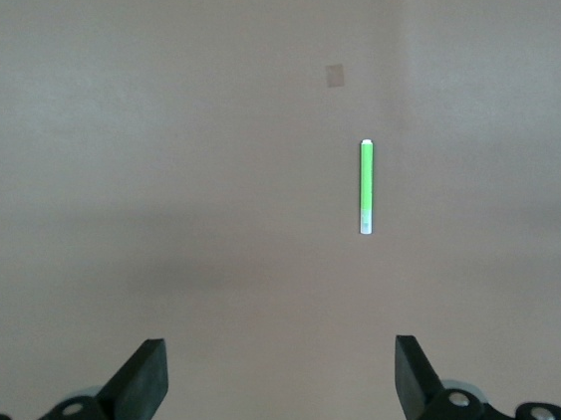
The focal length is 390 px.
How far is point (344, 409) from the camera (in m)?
0.595
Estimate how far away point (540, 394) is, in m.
0.588
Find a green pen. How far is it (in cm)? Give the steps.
Location: (367, 144)
Endpoints: (366, 234), (367, 139)
Size in the image = sqrt((367 - 366)^2 + (234 - 139)^2) = 95 px
True size: about 13.4 cm
Depth = focal length * true size / size in the image = 390 * 13.4 / 95 = 55.0 cm
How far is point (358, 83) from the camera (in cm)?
52.9
